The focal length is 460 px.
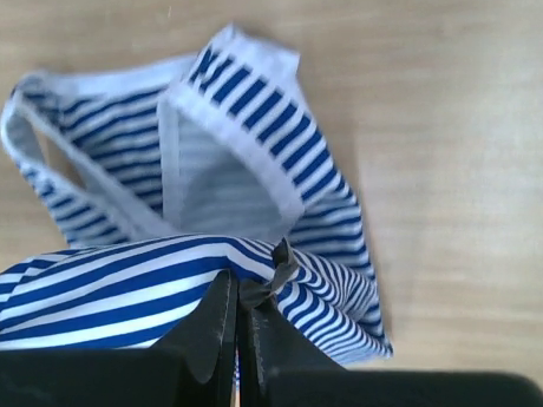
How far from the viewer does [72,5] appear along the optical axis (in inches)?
9.65

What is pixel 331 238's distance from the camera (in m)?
0.252

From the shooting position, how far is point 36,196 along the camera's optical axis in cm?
29.9

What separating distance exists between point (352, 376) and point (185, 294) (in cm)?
13.6

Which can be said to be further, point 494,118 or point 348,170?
point 348,170

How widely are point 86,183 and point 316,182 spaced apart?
139 mm

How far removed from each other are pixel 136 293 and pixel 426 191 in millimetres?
157

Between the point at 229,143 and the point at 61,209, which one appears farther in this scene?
the point at 61,209

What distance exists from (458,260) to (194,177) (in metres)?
0.153

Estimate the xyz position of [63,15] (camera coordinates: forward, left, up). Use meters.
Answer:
(0.248, 0.113, 0.102)

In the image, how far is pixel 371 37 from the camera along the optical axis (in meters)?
0.224

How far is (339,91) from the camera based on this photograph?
0.236m

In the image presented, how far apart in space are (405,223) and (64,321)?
7.03 inches

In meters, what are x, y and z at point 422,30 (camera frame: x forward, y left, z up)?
(0.219, -0.069, 0.080)

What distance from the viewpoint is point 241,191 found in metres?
0.256

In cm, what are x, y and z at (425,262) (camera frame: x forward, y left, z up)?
(26.3, -8.6, -3.3)

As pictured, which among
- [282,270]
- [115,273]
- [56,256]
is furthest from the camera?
[56,256]

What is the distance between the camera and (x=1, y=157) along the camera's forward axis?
29.2 cm

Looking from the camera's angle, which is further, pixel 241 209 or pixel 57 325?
pixel 241 209

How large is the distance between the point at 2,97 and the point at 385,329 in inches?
10.79

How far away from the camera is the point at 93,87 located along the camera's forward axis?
0.257 m

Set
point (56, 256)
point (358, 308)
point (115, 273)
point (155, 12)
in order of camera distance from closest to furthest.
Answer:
point (115, 273) < point (56, 256) < point (155, 12) < point (358, 308)

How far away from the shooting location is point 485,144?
0.232 metres
